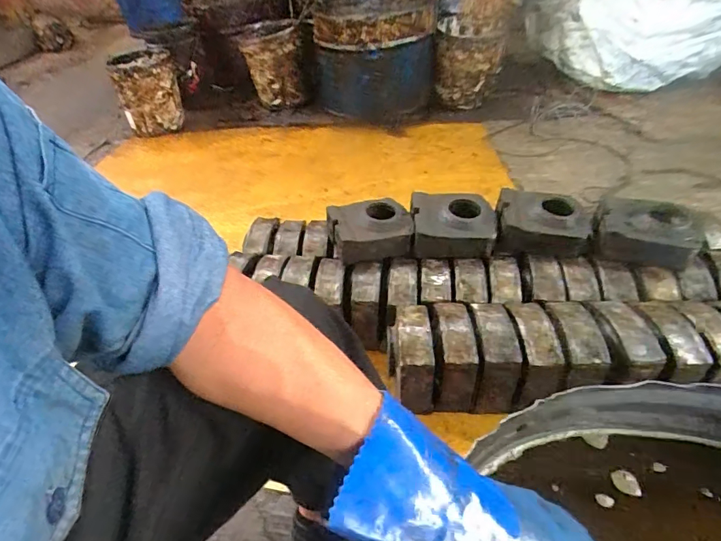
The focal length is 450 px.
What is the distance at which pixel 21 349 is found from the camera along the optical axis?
0.229 metres

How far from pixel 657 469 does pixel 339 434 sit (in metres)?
0.419

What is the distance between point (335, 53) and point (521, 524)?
217.7cm

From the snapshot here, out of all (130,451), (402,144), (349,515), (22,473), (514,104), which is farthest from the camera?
(514,104)

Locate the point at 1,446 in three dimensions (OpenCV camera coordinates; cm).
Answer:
(-17.4, 8.6, 20.7)

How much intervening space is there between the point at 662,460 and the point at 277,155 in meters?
1.853

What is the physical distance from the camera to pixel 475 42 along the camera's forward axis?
2202 mm

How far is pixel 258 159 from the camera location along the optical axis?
2124 mm

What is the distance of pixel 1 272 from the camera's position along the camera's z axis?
21.0cm

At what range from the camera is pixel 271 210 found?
178.3cm

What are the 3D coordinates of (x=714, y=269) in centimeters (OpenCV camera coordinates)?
(76.5, -0.2, 104.2)

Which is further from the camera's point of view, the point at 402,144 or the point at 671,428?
the point at 402,144

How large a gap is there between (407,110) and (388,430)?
2.329 meters

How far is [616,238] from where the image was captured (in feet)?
3.390

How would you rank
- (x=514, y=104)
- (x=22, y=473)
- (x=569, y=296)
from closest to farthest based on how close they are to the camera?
(x=22, y=473) → (x=569, y=296) → (x=514, y=104)

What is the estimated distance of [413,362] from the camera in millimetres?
860

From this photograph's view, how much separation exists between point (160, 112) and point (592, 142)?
2051mm

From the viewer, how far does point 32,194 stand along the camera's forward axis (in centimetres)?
21.8

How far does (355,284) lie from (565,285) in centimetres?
44.8

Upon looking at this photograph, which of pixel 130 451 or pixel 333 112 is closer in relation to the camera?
pixel 130 451

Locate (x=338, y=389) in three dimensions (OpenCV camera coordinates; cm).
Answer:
(-1.6, 8.5, 32.3)

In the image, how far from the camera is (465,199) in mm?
1111

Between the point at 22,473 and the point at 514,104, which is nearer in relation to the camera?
the point at 22,473
